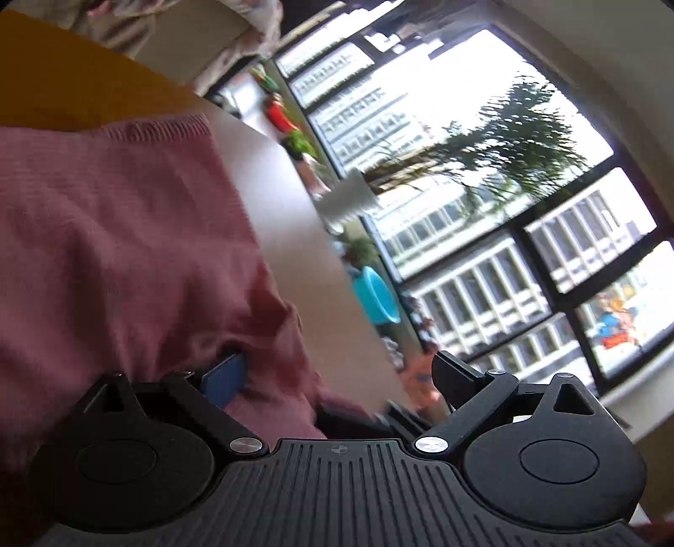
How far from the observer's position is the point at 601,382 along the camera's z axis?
1.456 metres

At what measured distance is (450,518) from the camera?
3.9cm

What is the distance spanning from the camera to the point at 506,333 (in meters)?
1.899

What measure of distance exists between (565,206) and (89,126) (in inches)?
92.30

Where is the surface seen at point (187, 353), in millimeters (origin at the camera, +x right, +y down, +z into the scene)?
(-70, 34, 131)

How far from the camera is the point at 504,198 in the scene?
6.111ft

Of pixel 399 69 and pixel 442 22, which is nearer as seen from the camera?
pixel 442 22

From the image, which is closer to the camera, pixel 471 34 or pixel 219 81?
pixel 219 81

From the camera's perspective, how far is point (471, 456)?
0.054 metres

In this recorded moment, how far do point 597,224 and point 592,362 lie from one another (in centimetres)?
93.6

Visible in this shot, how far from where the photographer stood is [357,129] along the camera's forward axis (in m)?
2.597

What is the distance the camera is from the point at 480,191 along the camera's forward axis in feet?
6.354

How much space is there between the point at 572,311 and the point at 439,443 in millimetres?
2203

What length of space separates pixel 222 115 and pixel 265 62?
3701 mm

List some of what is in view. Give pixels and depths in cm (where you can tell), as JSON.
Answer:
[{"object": "garment", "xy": [127, 236]}, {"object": "turquoise bowl", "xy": [375, 295], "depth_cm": 182.6}, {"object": "potted plant", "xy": [485, 143], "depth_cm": 181.3}]

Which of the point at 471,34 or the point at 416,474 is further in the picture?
the point at 471,34

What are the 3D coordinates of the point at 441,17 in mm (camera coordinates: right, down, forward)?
(705, -1801, 1530)

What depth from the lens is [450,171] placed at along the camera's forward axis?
195.4 centimetres
